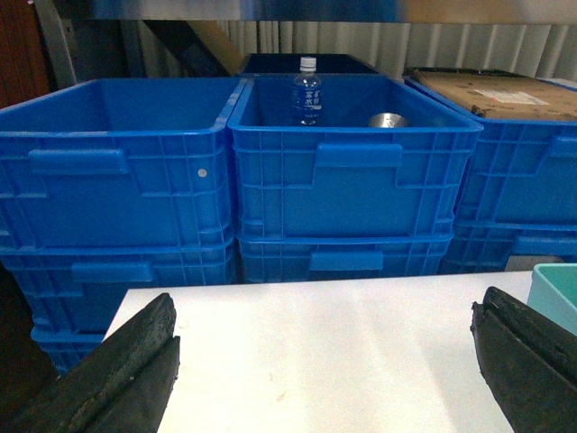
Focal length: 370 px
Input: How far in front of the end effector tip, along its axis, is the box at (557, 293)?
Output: 18.0 centimetres along the approach axis.
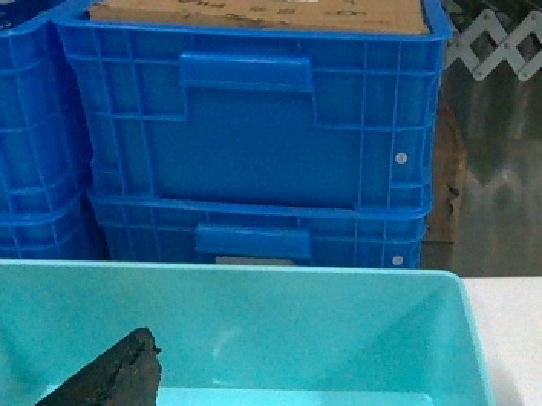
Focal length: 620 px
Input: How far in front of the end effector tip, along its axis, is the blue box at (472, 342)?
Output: 17.7 centimetres along the approach axis.
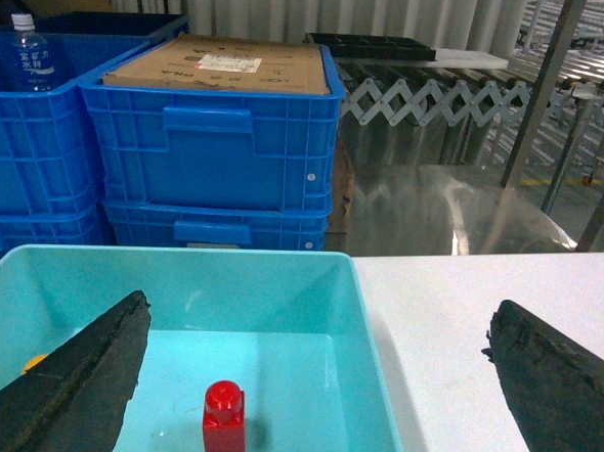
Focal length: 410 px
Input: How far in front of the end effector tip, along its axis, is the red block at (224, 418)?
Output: 10.4 centimetres along the approach axis.
